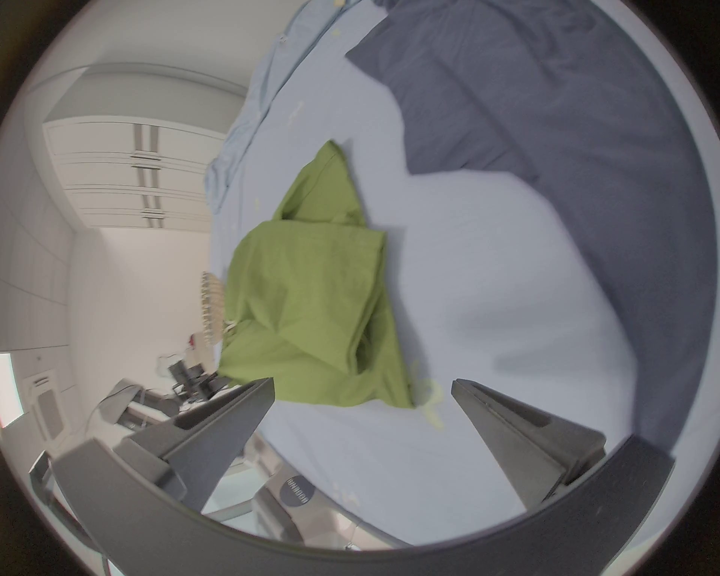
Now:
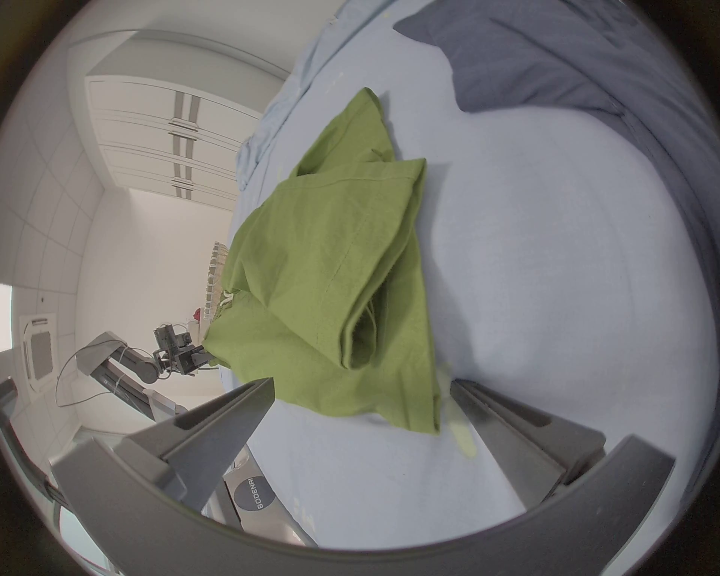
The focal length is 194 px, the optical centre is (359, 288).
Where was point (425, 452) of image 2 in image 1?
[414, 421]
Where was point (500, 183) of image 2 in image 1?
[438, 245]
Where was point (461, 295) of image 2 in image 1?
[419, 323]
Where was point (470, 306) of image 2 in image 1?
[424, 329]
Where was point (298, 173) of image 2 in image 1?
[282, 217]
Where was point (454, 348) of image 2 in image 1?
[419, 355]
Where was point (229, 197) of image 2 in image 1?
[202, 218]
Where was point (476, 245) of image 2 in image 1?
[424, 290]
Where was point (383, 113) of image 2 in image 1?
[348, 165]
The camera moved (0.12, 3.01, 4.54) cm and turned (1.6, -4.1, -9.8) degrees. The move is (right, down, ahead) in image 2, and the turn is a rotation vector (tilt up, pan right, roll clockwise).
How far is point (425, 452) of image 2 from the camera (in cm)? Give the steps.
Match in image 1: (414, 421)
Lens distortion: too large to triangulate
Estimated depth ≈ 6.9 cm
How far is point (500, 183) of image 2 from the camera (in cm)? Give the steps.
Match in image 1: (438, 245)
Lens distortion: too large to triangulate
Estimated depth ≈ 6.4 cm
